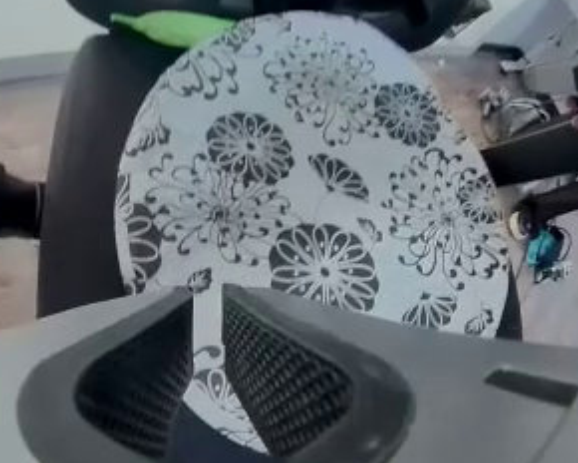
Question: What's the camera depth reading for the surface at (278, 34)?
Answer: 25.2 cm

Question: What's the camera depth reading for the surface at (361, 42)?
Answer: 29.5 cm

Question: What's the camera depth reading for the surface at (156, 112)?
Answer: 19.7 cm

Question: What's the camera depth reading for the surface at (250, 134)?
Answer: 24.7 cm

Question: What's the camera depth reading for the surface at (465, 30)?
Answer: 133.7 cm

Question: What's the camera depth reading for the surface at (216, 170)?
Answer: 22.3 cm

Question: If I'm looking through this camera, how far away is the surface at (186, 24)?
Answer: 23.7 cm

